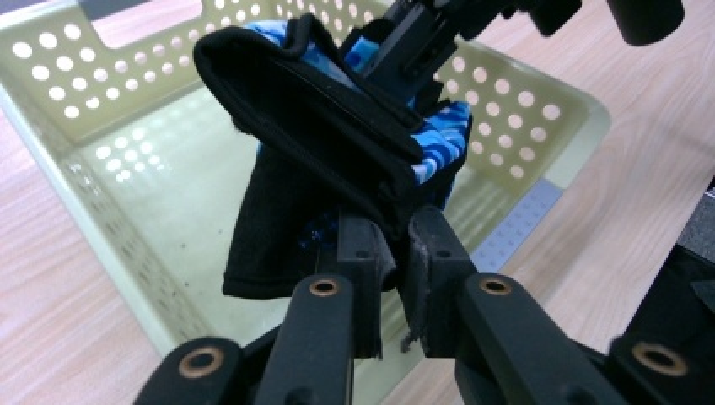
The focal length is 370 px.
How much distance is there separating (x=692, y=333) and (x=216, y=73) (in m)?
0.394

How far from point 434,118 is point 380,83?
27 mm

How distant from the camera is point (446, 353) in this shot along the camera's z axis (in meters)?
0.076

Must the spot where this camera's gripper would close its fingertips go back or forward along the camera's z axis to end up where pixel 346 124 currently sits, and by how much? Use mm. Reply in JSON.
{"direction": "back", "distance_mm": 20}

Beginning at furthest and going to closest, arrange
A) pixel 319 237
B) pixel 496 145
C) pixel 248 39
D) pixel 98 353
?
1. pixel 496 145
2. pixel 98 353
3. pixel 319 237
4. pixel 248 39

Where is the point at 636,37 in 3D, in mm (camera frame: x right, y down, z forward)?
(134, -79, 174)

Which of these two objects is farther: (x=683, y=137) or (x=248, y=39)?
(x=683, y=137)

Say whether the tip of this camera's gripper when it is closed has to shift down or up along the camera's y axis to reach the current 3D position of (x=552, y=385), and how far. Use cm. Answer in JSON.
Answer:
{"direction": "down", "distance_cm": 1.6}

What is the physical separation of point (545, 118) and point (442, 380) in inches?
5.80

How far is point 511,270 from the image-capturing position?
0.216 metres

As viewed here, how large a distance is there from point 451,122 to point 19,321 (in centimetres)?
23.9

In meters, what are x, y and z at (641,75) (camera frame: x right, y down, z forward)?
(0.262, -0.118, 0.335)

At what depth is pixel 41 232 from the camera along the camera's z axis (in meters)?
0.225

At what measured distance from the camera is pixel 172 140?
272mm

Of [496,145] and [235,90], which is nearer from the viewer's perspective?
[235,90]

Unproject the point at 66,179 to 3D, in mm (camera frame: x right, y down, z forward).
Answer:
(-117, -9, 146)

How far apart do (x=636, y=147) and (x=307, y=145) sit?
294 millimetres

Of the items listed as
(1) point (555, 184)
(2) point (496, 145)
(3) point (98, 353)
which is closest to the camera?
(1) point (555, 184)

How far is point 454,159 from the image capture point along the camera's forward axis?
111 millimetres

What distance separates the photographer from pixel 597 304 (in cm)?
20.4

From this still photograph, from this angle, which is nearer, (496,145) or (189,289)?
(189,289)

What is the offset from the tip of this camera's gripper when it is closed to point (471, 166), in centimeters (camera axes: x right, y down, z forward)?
(7.0, -3.3, 14.3)

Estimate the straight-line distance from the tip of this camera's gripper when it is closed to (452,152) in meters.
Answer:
0.030

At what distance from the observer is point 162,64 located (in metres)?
0.282

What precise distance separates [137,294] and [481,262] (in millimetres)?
110

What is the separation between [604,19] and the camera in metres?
0.397

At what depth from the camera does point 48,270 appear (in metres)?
0.210
